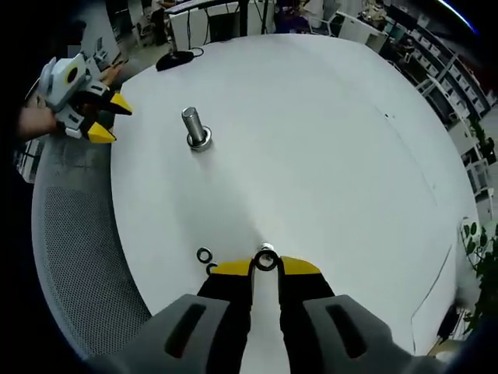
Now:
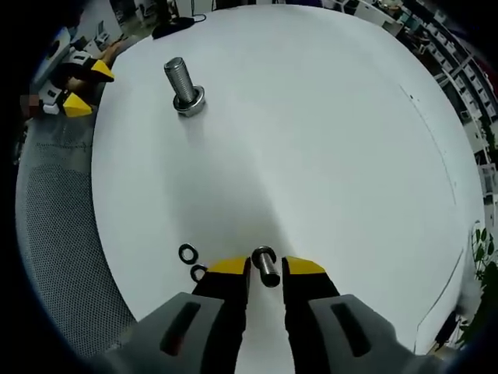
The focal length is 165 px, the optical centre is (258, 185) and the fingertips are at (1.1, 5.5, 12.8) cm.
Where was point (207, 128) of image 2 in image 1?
[215, 161]
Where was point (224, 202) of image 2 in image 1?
[231, 217]
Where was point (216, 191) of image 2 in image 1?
[224, 209]
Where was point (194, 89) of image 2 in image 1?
[203, 130]
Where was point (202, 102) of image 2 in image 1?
[210, 140]
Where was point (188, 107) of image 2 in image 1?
[199, 145]
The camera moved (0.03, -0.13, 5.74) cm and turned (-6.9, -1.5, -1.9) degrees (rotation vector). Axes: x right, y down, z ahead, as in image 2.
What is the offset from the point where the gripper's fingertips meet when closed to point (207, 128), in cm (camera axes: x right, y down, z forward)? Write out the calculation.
In image 1: (215, 161)
Lens distortion: too large to triangulate
Depth ≈ 15.7 cm
Right of the camera ≈ -5.3 cm
Down from the camera ≈ -5.9 cm
Offset = (right, down, depth) - fingertips = (-5.3, -5.9, 15.7) - (1.1, 5.5, 12.8) = (-6.4, -11.4, 2.9) cm
Between the fingers? no
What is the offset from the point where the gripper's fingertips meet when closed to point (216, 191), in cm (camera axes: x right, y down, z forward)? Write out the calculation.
In image 1: (224, 209)
Lens distortion: small
With the camera's turn undone = (224, 209) rotated by (6.9, 1.5, 1.9) degrees = (228, 188)
Shift in x = 228 - 216 = 12 px
Pixels from centre = 228 - 258 = -30 px
Depth = (focal length × move right - pixels from centre × move ahead) / shift = (165 × 0.03 - (-30) × 5.74) / 12 = (4.95 - (-172.2)) / 12 = 177.15 / 12 = 14.8 cm
Right of the camera = (x - centre x) × depth / focal length = (216 - 258) × 14.8 / 165 = -3.8 cm
Down from the camera = (y - centre y) × depth / focal length = (191 - 185) × 14.8 / 165 = 0.5 cm
Offset = (right, down, depth) - fingertips = (-3.8, 0.5, 14.8) - (1.1, 5.5, 12.8) = (-4.9, -5.0, 2.0) cm
Between the fingers? no
